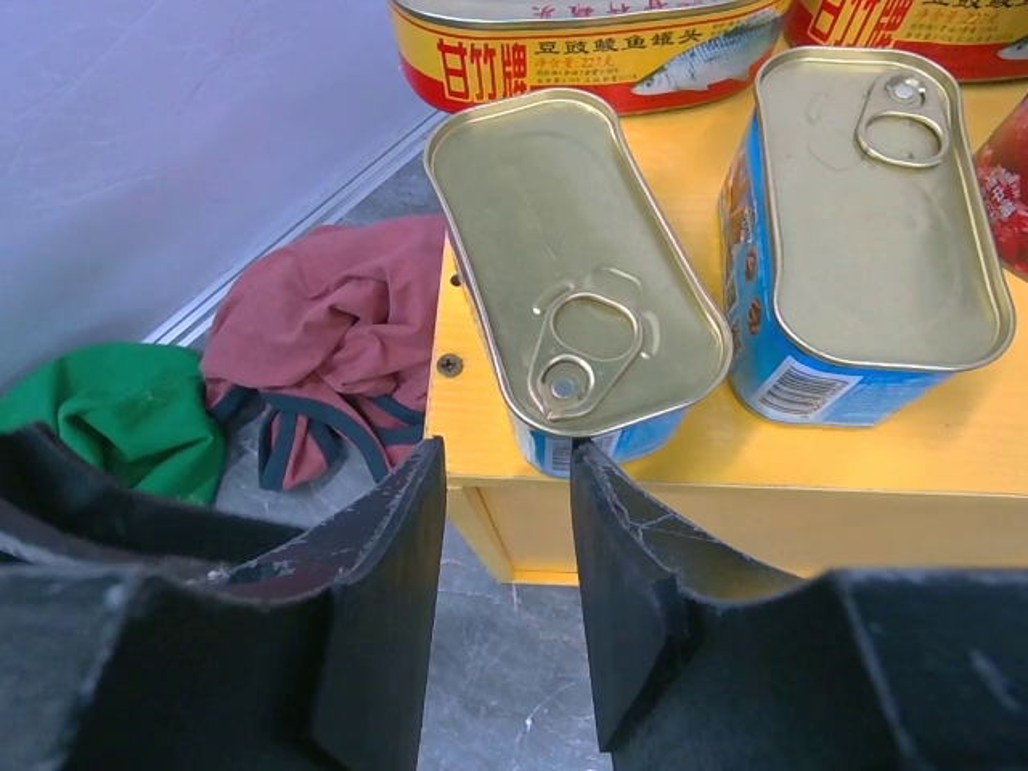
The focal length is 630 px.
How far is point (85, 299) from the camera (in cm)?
59.0
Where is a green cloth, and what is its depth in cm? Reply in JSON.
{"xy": [111, 412], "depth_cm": 49.8}
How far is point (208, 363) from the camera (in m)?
0.545
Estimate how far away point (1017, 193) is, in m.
0.190
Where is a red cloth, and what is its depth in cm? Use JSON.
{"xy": [330, 344], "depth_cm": 51.8}
